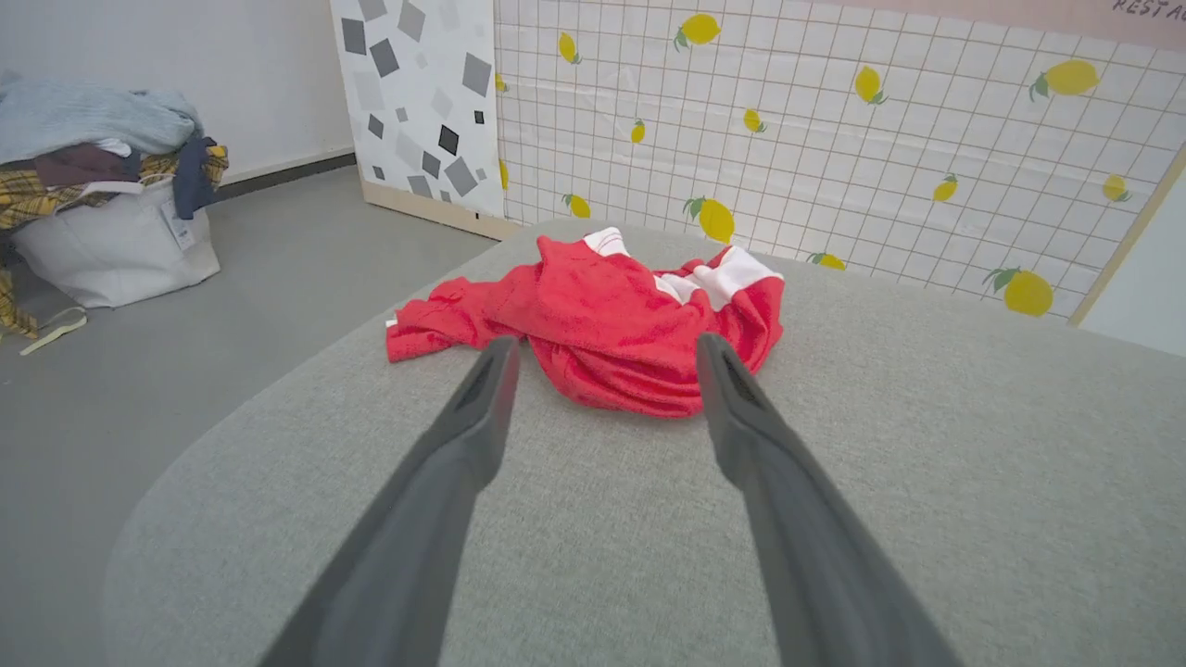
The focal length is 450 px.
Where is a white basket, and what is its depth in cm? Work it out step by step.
Position in the image: (117, 253)
Edge pixels: (97, 184), (131, 302)
Size in the image = √((131 - 97)² + (302 - 184)²) = 123 px
Real size ≈ 26.4 cm
Depth = focal length · real size / size in the image = 450 · 26.4 / 123 = 96.6 cm
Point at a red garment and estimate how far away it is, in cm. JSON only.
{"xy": [611, 318], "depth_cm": 26.8}
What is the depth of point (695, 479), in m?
0.237
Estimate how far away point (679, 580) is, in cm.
19.8
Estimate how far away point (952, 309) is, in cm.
40.0
